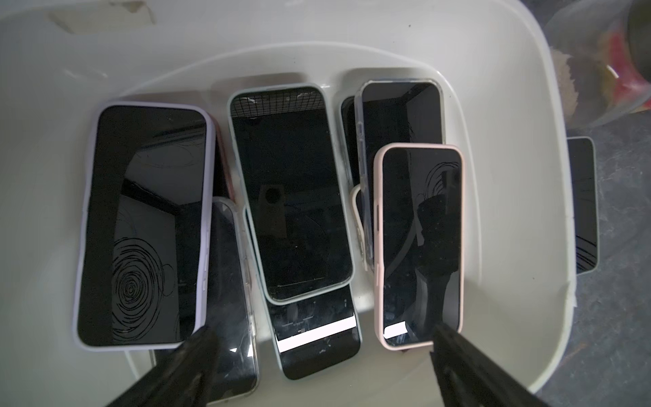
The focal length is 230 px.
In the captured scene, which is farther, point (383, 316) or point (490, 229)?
point (490, 229)

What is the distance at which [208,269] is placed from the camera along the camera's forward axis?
0.17 m

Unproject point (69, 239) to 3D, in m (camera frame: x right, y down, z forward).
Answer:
(-0.160, 0.020, 0.143)

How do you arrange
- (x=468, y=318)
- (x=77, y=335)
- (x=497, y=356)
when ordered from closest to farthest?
1. (x=77, y=335)
2. (x=497, y=356)
3. (x=468, y=318)

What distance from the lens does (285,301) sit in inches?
6.73

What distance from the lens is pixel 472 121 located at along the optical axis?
0.709 feet

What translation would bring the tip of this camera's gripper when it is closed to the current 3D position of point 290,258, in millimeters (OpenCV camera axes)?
(-25, -13, 77)

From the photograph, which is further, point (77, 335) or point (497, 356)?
point (497, 356)

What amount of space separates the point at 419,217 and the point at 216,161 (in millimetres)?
161

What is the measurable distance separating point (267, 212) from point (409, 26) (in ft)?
0.53

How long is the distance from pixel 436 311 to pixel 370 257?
68mm

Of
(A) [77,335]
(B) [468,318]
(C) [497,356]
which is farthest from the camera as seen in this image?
(B) [468,318]

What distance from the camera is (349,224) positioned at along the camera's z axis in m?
0.19

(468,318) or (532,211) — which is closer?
(532,211)

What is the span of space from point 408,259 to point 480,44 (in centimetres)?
16.2

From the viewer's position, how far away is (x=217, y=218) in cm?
16.6

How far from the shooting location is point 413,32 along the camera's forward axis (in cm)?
16.7

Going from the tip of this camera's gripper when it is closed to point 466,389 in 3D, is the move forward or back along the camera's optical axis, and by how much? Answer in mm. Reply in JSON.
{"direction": "back", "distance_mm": 21}

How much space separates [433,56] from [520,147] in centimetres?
10.1

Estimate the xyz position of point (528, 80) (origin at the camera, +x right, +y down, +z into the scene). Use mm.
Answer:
(151, -86, 167)

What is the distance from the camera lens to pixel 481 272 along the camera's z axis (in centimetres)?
23.9

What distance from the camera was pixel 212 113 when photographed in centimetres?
17.6

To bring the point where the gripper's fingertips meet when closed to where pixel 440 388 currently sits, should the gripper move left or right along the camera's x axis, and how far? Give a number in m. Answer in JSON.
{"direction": "right", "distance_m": 0.046}

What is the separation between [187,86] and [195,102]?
0.01 meters

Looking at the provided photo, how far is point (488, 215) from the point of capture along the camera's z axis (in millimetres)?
229

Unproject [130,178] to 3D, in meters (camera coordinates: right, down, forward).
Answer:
(-0.128, -0.017, 0.151)

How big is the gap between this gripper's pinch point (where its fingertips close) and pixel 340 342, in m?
0.12
